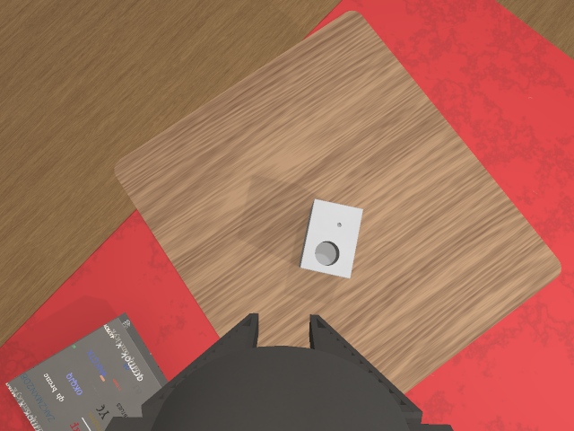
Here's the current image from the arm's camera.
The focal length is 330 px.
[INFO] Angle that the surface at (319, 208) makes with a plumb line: 90°
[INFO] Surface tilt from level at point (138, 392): 9°
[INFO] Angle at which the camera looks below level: 82°
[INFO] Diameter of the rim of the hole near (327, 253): 2.5 centimetres
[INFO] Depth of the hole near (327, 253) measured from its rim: 2.5 centimetres
